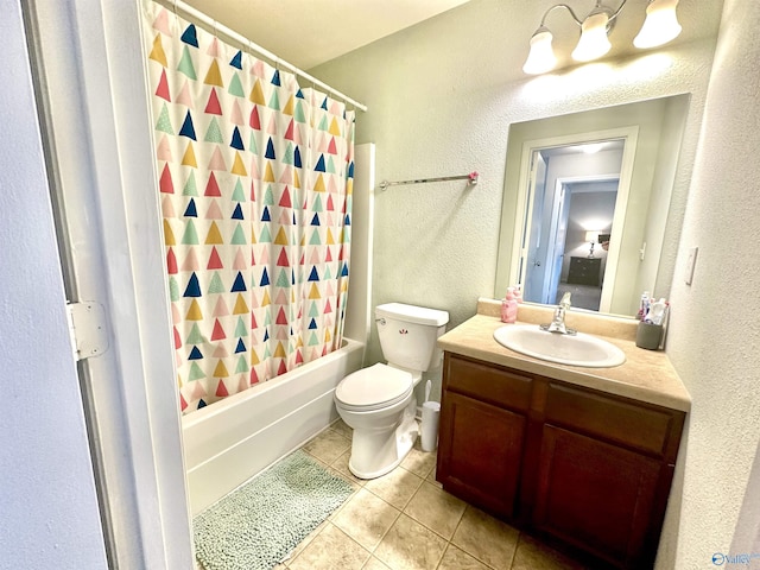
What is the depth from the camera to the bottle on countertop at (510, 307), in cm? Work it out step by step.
Edges: (512, 286), (507, 323)
Actual size parallel to the image plane ≈ 18.5 cm
Size in the image = sqrt((512 - 507)^2 + (323 - 286)^2) = 37 px
Focal length ≈ 310 px
Depth = focal length * actual size / size in the image = 310 * 18.5 / 37 = 155.0 cm
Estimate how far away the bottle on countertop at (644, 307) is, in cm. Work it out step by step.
Edges: (648, 291), (641, 320)
Actual size parallel to the image plane ≈ 11.8 cm
Size in the image = sqrt((648 - 641)^2 + (320 - 291)^2) = 30 px
Depth = focal length * actual size / size in the image = 310 * 11.8 / 30 = 121.9 cm
